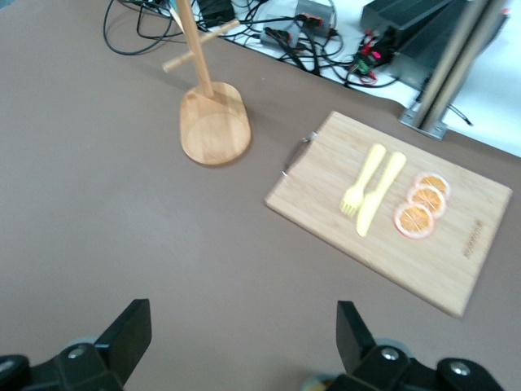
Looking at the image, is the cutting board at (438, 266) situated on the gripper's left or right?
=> Right
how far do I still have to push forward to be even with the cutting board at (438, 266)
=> Roughly 11.6 inches
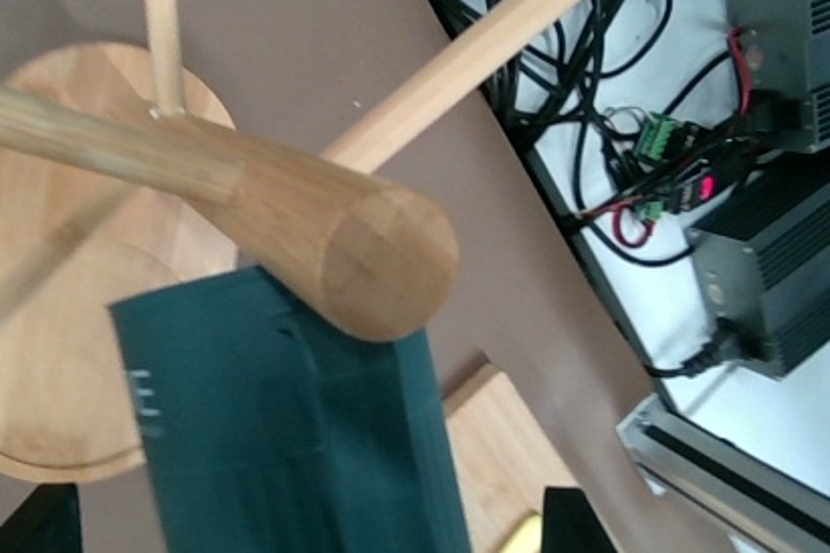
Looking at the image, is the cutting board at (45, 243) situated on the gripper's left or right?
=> Left
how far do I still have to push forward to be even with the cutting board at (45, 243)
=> Roughly 8.2 inches
